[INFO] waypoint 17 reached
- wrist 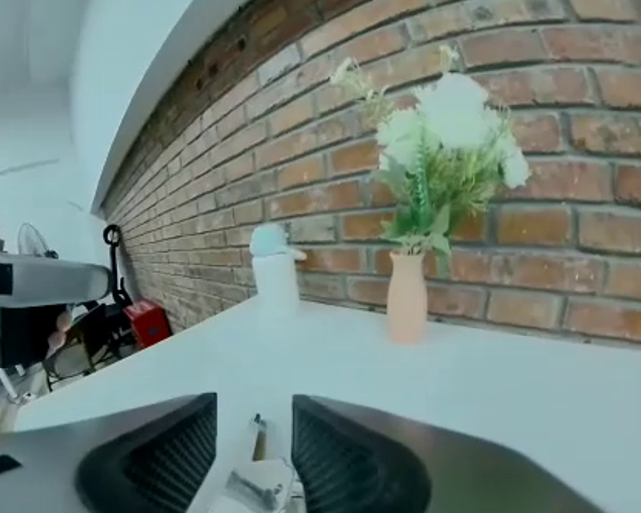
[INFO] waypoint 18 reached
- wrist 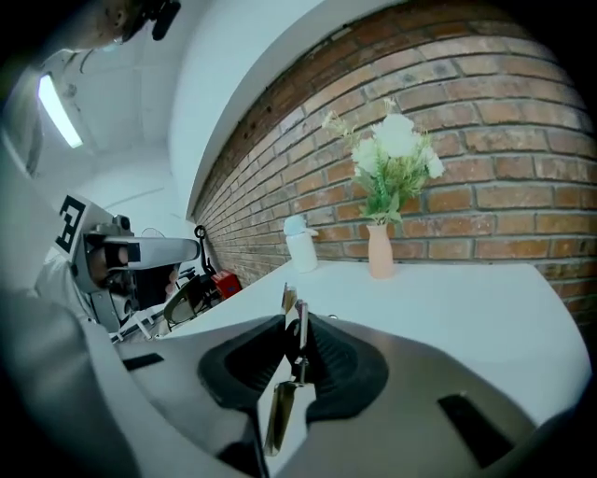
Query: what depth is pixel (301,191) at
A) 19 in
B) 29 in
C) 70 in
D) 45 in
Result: A)
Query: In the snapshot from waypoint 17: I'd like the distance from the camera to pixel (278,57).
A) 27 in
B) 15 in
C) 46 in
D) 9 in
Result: B)
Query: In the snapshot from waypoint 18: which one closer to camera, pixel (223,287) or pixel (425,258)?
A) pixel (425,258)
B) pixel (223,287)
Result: A)
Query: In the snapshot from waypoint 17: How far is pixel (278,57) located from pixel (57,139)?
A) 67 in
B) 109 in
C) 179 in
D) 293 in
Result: B)
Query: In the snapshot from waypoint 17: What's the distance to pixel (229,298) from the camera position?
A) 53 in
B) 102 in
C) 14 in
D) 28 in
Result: D)
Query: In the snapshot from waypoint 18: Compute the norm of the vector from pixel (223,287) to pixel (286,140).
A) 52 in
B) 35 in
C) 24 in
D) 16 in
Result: A)
